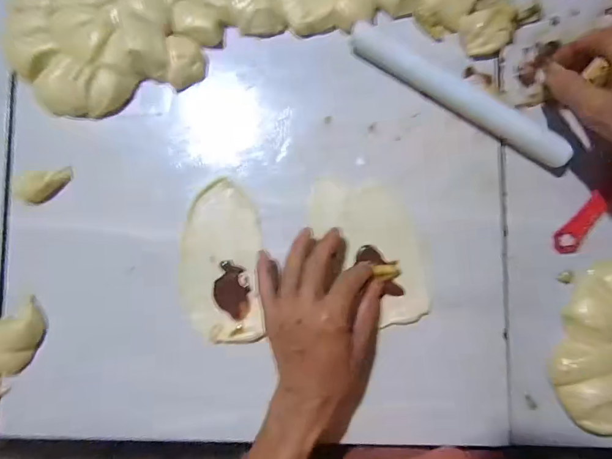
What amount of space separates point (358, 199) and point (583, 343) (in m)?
0.25

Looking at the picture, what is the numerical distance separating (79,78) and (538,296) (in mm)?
492

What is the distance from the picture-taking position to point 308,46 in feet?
1.29

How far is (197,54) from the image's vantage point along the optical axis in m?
0.40

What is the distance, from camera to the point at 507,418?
0.37 metres

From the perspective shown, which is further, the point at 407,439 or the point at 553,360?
the point at 407,439

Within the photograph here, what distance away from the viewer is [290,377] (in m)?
0.33

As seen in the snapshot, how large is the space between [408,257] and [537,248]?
0.12m

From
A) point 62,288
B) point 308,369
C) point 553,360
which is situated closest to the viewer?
point 308,369

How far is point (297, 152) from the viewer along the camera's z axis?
39.3 cm

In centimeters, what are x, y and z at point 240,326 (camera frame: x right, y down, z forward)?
(-6.3, 9.4, 38.0)

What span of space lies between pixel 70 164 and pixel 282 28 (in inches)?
10.10

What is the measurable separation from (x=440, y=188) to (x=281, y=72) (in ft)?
0.65

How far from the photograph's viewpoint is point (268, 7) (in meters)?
0.39

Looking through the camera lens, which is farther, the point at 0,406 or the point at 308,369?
the point at 0,406

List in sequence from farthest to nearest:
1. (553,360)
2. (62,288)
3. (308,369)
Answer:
(62,288) → (553,360) → (308,369)

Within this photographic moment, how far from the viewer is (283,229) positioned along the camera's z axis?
390mm

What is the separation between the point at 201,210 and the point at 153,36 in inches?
6.96

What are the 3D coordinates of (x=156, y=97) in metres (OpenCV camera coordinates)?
(-0.154, -0.137, 0.406)

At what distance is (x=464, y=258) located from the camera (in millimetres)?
395

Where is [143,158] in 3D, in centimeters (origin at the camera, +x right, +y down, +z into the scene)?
(-17.4, -7.6, 42.1)

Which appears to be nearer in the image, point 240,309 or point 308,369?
point 308,369

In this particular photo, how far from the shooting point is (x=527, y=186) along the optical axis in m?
0.38
